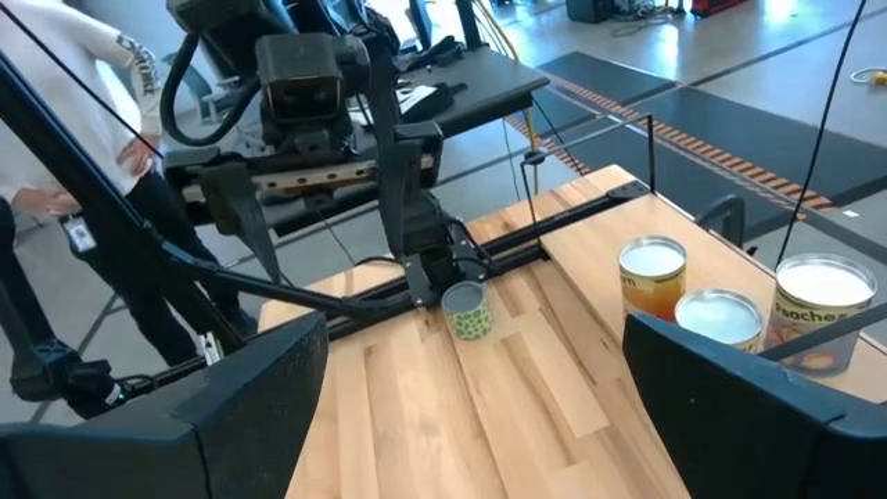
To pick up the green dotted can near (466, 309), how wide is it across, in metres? The span of the green dotted can near (466, 309) from edge to edge is 0.059 m.
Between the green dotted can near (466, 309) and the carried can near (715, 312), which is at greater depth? Between the green dotted can near (466, 309) and the carried can near (715, 312), the object deeper in the scene is the green dotted can.
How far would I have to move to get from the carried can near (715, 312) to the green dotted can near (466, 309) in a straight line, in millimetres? The carried can near (715, 312) and the green dotted can near (466, 309) sit about 311 mm from each other.
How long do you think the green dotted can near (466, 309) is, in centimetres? Measured along its longest side, the green dotted can near (466, 309) is about 8.7 cm.
